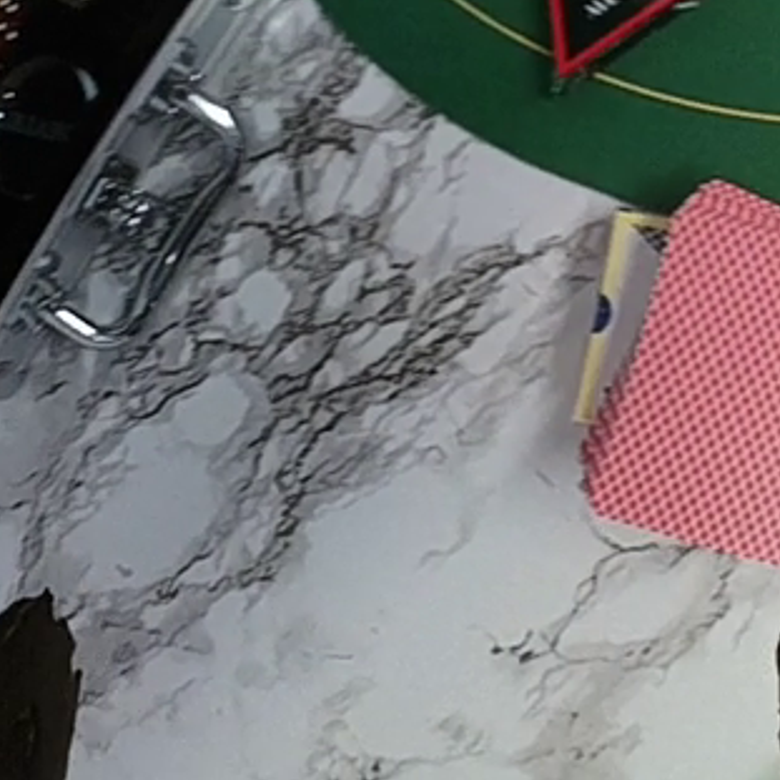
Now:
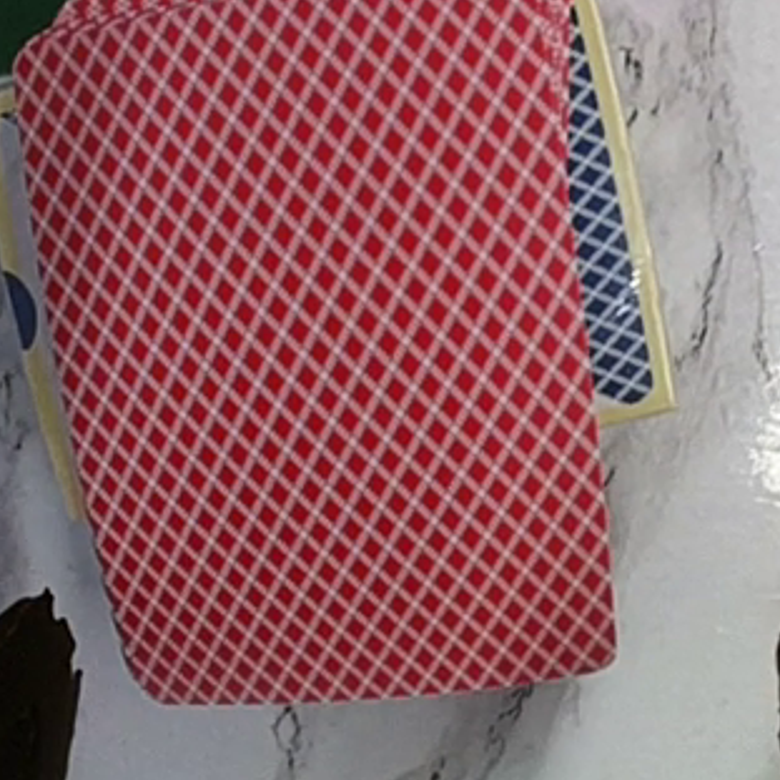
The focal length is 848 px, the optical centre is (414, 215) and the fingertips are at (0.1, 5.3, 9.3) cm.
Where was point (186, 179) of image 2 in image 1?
[721, 300]
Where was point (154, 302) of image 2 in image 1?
[686, 342]
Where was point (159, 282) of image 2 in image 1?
[692, 335]
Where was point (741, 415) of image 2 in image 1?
out of view
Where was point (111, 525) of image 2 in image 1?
[616, 426]
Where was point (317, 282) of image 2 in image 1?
[752, 364]
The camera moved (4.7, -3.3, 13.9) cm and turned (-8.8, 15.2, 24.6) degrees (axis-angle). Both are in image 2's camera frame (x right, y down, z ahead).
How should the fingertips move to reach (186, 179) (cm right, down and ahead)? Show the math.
In image 1: (721, 300)
Lens distortion: too large to triangulate
Estimated depth ~ 9.4 cm
Right of the camera = (x - centre x) * depth / focal length = (186 - 414) * 9.4 / 848 = -2.5 cm
Down from the camera = (y - centre y) * depth / focal length = (179 - 215) * 9.4 / 848 = -0.4 cm
From the fingertips = (right, down, depth) - fingertips = (-2.5, -0.4, 9.4) - (0.1, 5.3, 9.3) = (-2.6, -5.7, 0.1) cm
Would the fingertips close on that exact spot? no
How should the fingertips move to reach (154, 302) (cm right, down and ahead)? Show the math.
In image 1: (686, 342)
Lens distortion: too large to triangulate
Estimated depth ~ 9.4 cm
Right of the camera = (x - centre x) * depth / focal length = (154 - 414) * 9.4 / 848 = -2.9 cm
Down from the camera = (y - centre y) * depth / focal length = (302 - 215) * 9.4 / 848 = 1.0 cm
From the fingertips = (right, down, depth) - fingertips = (-2.9, 1.0, 9.4) - (0.1, 5.3, 9.3) = (-3.0, -4.3, 0.1) cm
Would the fingertips close on that exact spot? no
